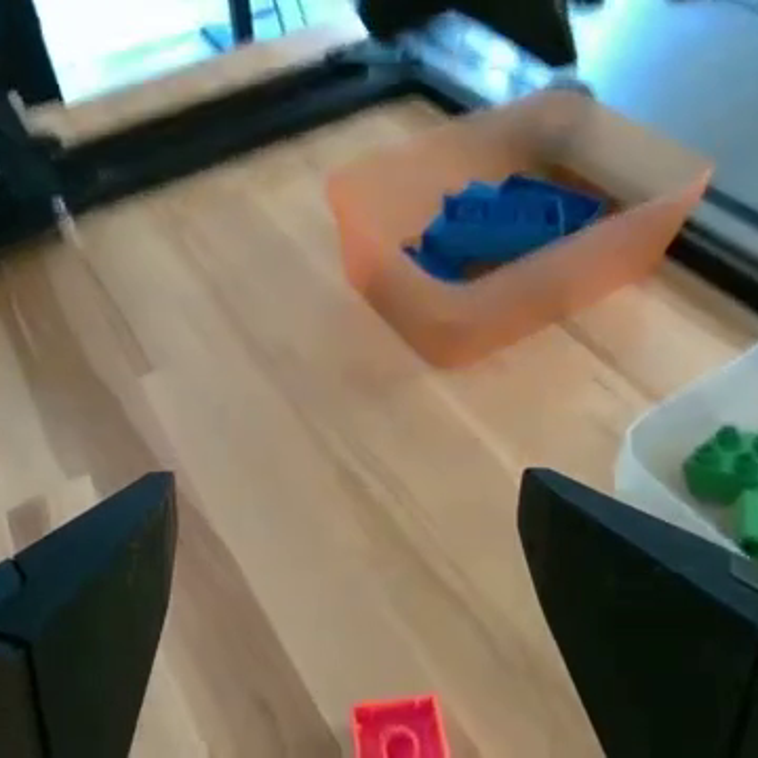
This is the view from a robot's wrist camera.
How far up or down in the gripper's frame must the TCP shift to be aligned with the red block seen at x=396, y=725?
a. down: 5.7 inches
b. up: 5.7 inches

a

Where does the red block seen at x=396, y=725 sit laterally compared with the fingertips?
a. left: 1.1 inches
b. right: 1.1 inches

b

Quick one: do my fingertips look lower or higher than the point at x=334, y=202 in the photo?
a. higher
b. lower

b

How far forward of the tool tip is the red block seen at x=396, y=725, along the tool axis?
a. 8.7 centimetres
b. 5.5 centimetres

a

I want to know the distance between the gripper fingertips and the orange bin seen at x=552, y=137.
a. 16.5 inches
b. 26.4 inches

a

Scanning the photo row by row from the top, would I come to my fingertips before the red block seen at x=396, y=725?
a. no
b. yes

b

